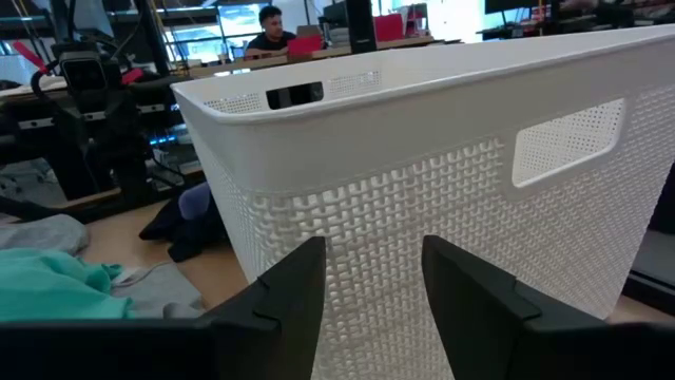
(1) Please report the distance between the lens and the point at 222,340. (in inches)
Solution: 1.4 inches
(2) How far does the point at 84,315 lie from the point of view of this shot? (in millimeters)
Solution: 308 millimeters
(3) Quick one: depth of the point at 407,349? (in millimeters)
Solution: 157 millimeters
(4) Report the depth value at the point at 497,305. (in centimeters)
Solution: 6.5 centimeters
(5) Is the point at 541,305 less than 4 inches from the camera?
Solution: yes
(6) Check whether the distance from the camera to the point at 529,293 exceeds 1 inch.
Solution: yes
